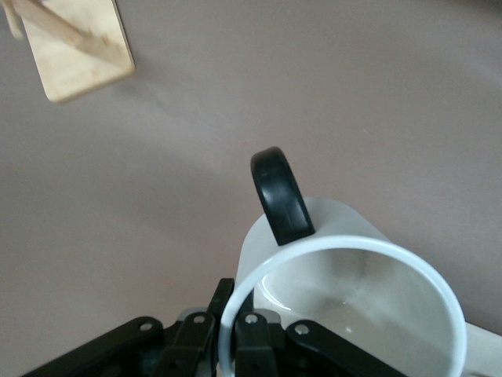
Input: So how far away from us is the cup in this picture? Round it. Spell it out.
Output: Seven inches
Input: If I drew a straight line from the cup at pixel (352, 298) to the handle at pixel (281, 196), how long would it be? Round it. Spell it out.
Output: Four inches
